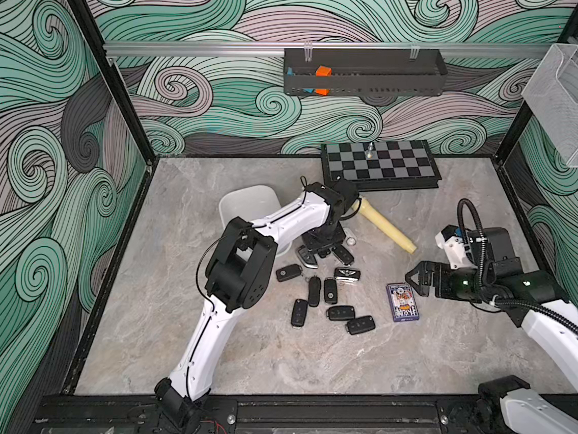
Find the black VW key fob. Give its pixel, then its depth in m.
(293, 271), 0.959 m
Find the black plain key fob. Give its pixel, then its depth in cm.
(314, 282), 93.6 cm
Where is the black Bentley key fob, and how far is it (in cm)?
(341, 273), 95.2 cm
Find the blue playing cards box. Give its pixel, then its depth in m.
(401, 295), 0.903 m
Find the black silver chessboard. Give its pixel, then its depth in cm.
(358, 166), 116.4 cm
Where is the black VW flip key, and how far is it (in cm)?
(331, 289), 92.5 cm
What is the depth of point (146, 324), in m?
0.880
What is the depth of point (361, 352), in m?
0.838
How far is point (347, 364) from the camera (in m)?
0.824
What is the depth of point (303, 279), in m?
0.955
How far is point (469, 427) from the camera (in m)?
0.738
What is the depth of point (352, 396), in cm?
77.9
